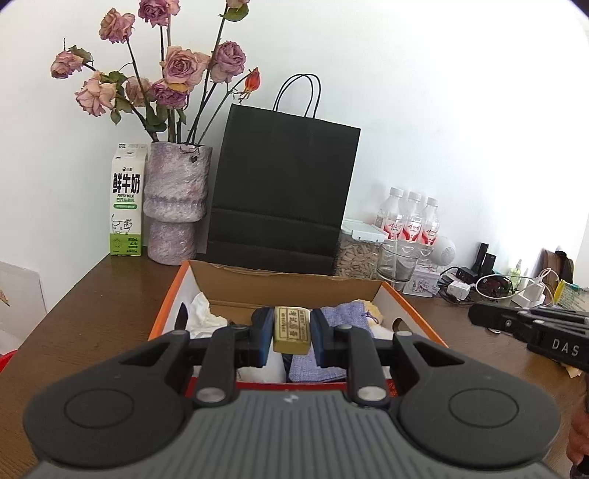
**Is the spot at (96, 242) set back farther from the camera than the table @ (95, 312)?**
Yes

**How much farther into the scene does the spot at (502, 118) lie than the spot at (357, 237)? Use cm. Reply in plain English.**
8.5cm.

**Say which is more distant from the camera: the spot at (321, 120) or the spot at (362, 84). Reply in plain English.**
Looks like the spot at (362, 84).

